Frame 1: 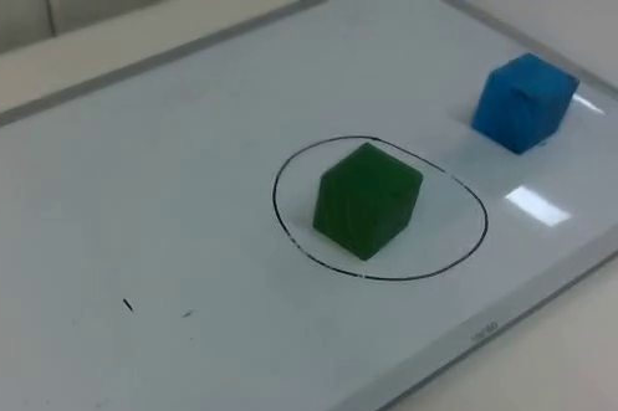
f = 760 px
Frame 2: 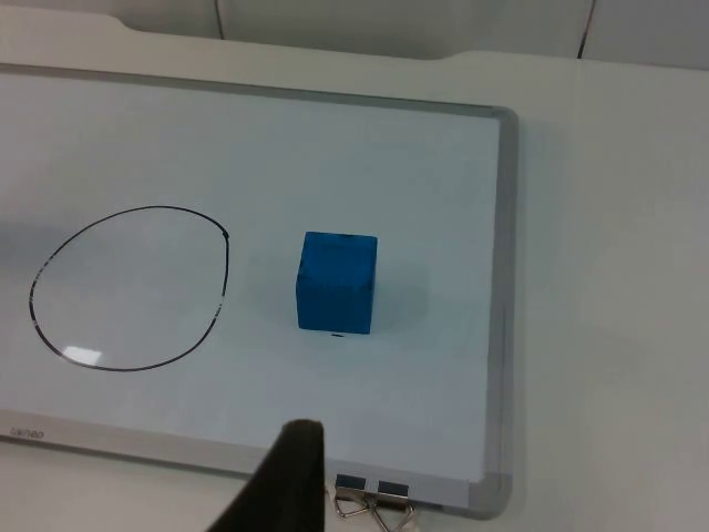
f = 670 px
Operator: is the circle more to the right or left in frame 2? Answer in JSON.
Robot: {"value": "left"}
